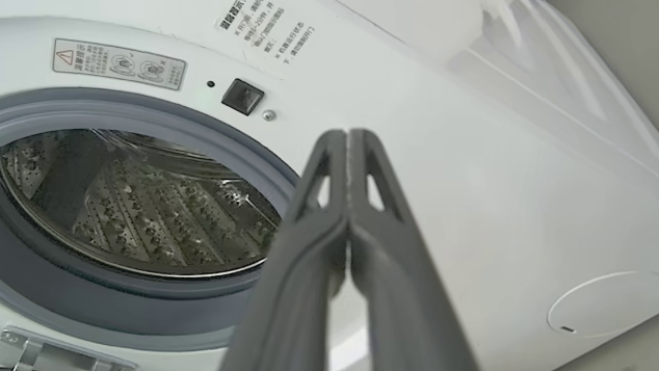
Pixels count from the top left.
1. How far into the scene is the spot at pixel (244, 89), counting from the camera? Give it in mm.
341 mm.
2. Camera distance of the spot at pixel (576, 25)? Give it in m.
0.818 m.
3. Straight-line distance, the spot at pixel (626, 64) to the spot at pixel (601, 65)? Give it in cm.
3.5 cm.
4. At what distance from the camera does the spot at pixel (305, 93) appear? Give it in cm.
31.9 cm.
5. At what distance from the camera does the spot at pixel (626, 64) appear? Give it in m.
0.697 m.
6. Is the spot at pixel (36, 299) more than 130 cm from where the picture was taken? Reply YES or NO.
NO.
